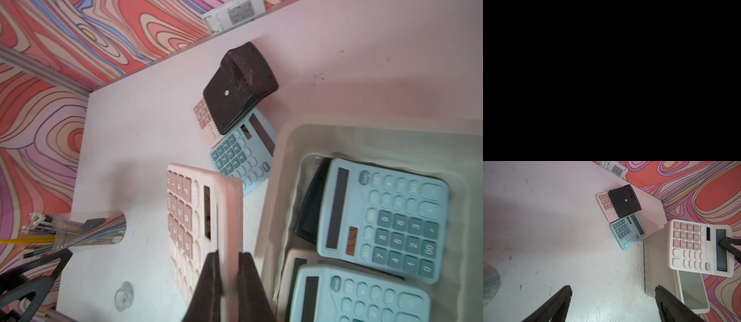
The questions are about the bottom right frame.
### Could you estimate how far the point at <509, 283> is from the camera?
~0.182 m.

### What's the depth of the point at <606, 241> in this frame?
~0.336 m.

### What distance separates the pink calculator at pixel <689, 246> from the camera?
~0.227 m.

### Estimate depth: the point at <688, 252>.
~0.226 m.

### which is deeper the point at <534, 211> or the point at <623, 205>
The point at <623, 205>.

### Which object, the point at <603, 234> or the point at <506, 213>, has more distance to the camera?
The point at <603, 234>.

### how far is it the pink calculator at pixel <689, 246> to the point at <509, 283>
~0.411 m.

